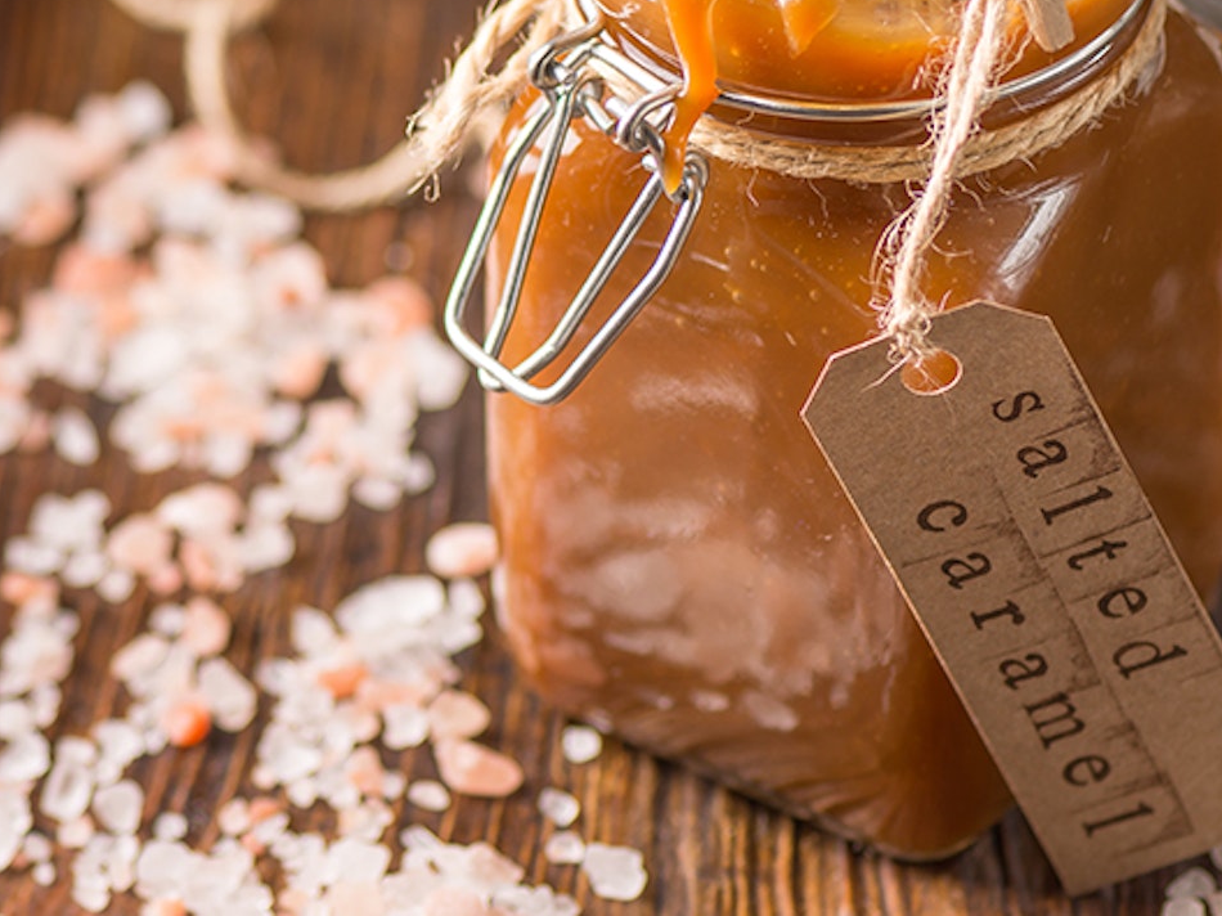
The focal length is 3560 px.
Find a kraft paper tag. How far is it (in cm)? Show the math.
Position in the image: (1055, 596)
Edge pixels: (883, 346), (1199, 852)
Apparent size = √((1199 − 883)² + (852 − 346)²) = 597 px
True size ≈ 6.0 cm
Depth = focal length × true size / apparent size = 3560 × 6.0 / 597 = 35.8 cm
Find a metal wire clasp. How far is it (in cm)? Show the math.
Position in the image: (549, 143)
Edge pixels: (516, 394), (597, 21)
Apparent size = √((597 − 516)² + (394 − 21)²) = 382 px
True size ≈ 3.7 cm
Depth = focal length × true size / apparent size = 3560 × 3.7 / 382 = 34.5 cm
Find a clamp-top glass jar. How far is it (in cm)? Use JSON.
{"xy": [781, 268], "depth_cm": 34.8}
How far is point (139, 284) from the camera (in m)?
0.463
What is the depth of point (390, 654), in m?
0.418
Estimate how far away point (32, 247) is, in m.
0.468
